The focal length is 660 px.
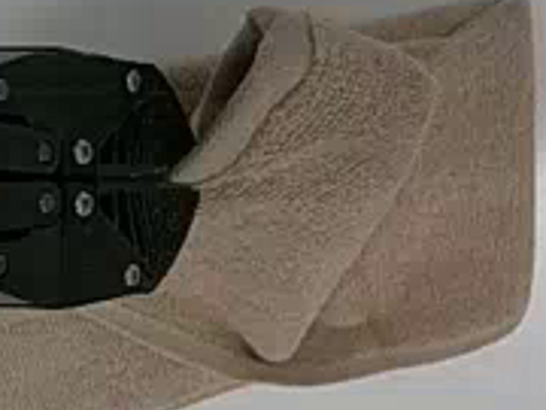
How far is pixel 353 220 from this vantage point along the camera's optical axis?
27.0 cm

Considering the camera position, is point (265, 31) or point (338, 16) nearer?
point (265, 31)

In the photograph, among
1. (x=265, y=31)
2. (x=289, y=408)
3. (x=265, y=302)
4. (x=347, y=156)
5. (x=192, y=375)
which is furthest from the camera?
(x=289, y=408)

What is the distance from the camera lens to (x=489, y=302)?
31.4 cm

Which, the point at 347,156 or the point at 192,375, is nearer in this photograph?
the point at 347,156

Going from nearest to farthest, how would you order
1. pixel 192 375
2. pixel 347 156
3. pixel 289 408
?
1. pixel 347 156
2. pixel 192 375
3. pixel 289 408

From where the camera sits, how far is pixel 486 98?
0.885 ft

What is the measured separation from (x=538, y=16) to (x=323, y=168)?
124 mm

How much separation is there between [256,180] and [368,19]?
0.080m

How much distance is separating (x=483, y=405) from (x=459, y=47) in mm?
256

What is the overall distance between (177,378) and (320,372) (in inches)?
2.61

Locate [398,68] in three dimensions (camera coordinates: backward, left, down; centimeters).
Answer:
(-24.2, -4.7, -5.1)

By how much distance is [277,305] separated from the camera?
29.0 centimetres

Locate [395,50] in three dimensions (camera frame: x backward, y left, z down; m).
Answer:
(-0.241, -0.046, -0.058)

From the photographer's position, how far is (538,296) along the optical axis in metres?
0.372

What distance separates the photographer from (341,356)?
0.313 m

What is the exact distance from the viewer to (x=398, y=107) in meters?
0.249

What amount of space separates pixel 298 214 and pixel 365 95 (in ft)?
0.180

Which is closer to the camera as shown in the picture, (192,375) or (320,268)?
(320,268)

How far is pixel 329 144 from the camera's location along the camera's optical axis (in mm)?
249

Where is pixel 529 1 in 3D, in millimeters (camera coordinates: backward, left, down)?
(-255, -106, -85)

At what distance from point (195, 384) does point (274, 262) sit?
8.8 centimetres

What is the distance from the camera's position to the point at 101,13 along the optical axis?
0.805 feet
